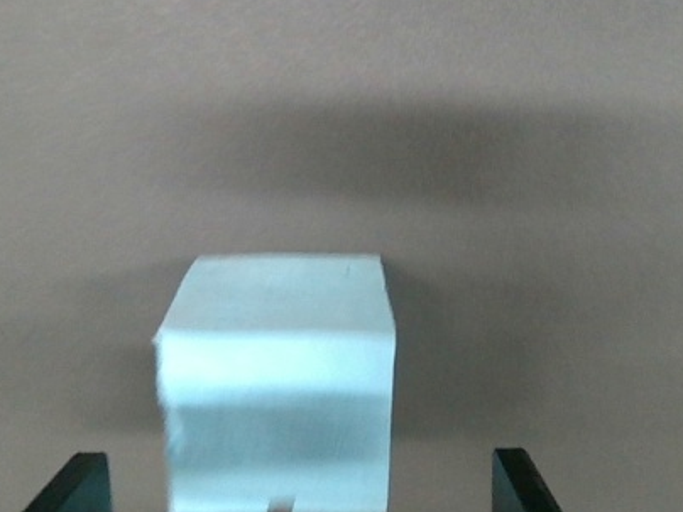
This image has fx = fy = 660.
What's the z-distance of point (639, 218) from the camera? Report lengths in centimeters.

21.6 centimeters.

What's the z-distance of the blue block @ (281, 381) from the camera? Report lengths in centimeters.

16.0 centimeters.

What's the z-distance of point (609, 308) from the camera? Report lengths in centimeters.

22.6 centimeters.

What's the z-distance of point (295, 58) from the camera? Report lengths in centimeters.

19.4 centimeters.

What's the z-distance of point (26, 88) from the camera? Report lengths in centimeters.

19.3 centimeters.

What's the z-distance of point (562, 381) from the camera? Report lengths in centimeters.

23.5 centimeters.

